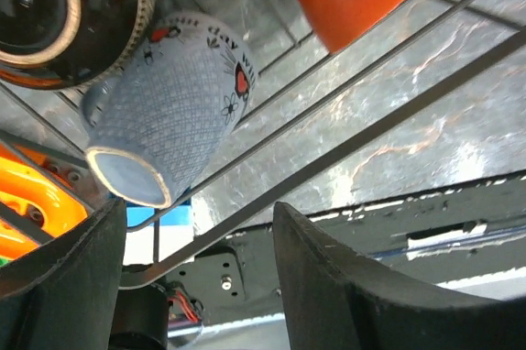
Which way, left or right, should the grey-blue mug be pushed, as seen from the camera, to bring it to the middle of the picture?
right

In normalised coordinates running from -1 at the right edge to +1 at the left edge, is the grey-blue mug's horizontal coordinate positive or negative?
positive

